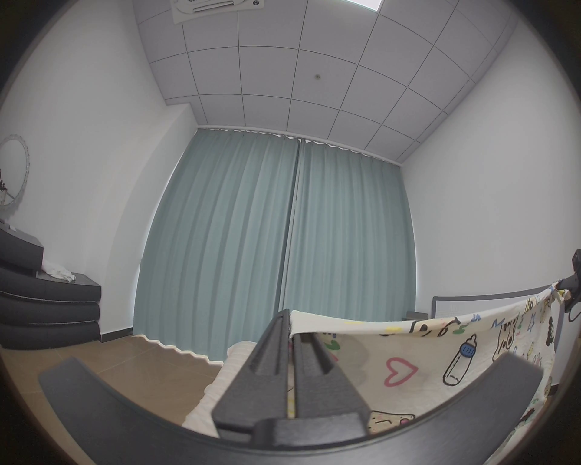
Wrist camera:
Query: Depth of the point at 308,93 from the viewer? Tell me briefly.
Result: Relative to the camera, the point at 308,93 sits at a depth of 143.1 centimeters.
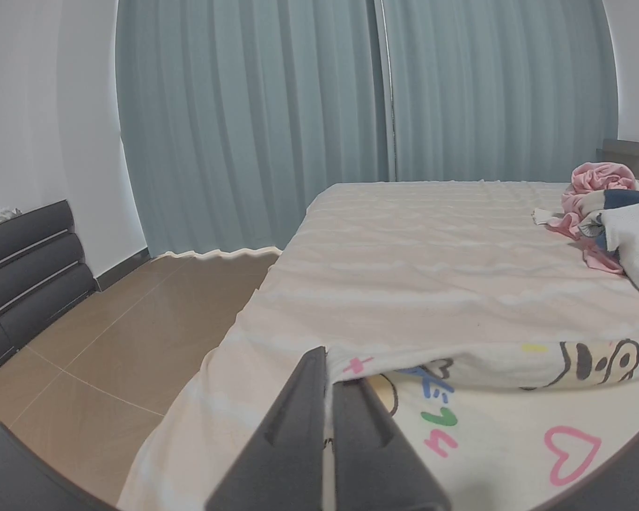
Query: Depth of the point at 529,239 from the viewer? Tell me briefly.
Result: Relative to the camera, the point at 529,239 sits at a depth of 32.9 centimeters.
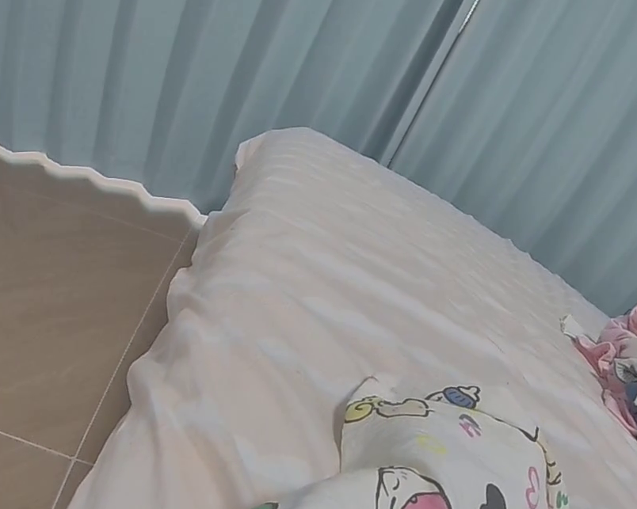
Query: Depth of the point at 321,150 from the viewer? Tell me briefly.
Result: Relative to the camera, the point at 321,150 sits at a depth of 86.9 centimeters.
